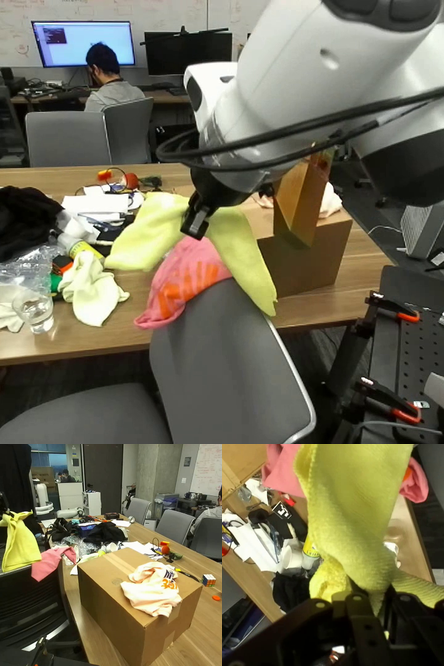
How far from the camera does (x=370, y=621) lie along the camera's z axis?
4.04 inches

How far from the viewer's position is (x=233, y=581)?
71.62 inches

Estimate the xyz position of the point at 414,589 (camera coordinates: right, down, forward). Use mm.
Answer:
(48, 20, 156)

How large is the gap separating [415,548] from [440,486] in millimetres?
199

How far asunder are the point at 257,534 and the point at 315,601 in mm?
1017

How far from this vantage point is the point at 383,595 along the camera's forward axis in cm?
14.3

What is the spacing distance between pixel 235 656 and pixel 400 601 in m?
0.078

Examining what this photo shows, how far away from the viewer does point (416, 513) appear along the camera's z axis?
1.518 metres

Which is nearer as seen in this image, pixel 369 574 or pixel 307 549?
pixel 369 574

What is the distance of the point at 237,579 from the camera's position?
1637mm

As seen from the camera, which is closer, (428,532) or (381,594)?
(381,594)

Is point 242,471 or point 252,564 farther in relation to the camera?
point 252,564

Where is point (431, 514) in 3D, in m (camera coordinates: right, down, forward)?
(0.545, -0.226, 1.486)

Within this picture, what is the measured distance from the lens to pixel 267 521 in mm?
1015

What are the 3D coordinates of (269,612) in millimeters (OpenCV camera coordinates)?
(-441, 394, 1793)

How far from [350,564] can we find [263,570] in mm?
1230

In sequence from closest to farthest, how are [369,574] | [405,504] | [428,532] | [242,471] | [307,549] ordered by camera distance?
[369,574]
[242,471]
[405,504]
[307,549]
[428,532]

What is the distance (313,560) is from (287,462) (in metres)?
0.648

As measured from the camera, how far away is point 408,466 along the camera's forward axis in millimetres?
397

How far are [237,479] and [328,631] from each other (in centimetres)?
50.5

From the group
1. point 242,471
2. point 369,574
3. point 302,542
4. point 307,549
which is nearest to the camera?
point 369,574

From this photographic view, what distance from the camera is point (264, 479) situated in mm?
374

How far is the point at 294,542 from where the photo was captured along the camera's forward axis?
1012 mm
